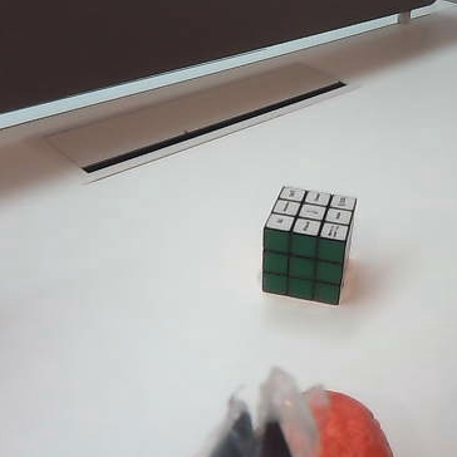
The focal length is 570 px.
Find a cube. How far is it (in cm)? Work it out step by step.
Location: (309, 221)
Edge pixels: (297, 296), (314, 191)
Size in pixels = √((314 − 297)² + (296 − 191)²) = 106 px
Real size ≈ 7.8 cm
Distance = focal length × real size / size in pixels = 570 × 7.8 / 106 = 41.9 cm
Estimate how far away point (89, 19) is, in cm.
60.0
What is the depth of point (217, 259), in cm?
44.2
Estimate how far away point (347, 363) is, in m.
0.36
